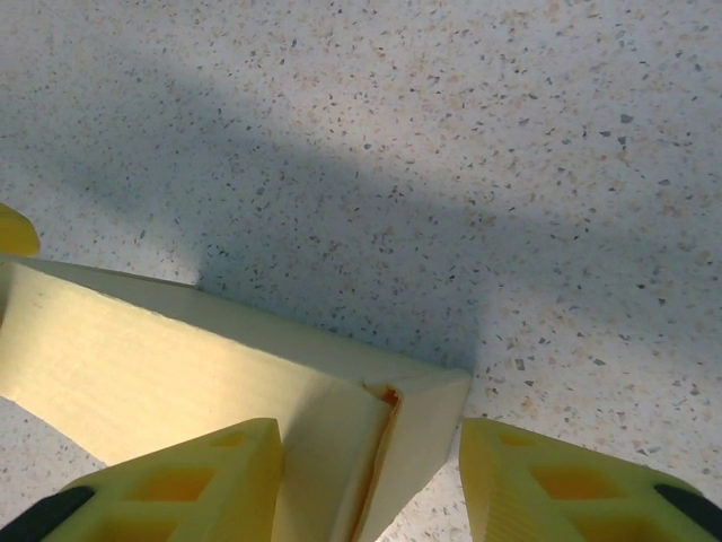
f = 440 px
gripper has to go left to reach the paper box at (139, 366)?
yes
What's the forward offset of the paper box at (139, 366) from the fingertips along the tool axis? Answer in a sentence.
For the fingertips to be even with the paper box at (139, 366), the arm must advance 1.1 inches.
